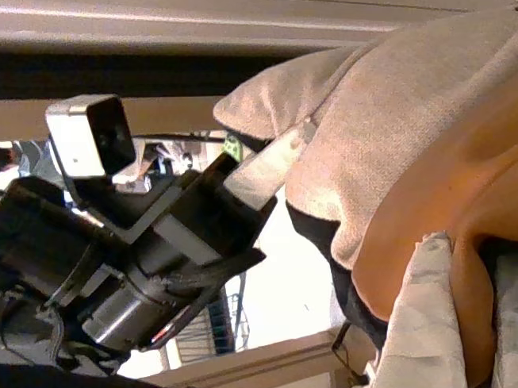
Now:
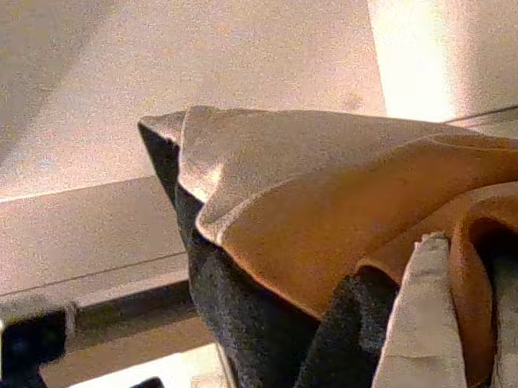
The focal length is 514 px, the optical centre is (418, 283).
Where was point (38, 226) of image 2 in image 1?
out of view
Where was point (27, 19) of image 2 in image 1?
out of view
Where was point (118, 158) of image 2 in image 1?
out of view
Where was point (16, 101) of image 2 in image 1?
out of view
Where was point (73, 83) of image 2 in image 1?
out of view
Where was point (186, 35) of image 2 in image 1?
out of view
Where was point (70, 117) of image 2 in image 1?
out of view
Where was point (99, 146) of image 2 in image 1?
out of view
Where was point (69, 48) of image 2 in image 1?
out of view
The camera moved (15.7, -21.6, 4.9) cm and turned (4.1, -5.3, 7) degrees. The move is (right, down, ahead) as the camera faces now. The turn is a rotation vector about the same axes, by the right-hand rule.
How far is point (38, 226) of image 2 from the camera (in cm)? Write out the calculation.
Same point in image 1: out of view, so can't triangulate
Depth ≈ 51.1 cm
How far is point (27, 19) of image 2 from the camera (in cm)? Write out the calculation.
Same point in image 1: out of view, so can't triangulate
Depth ≈ 45.6 cm
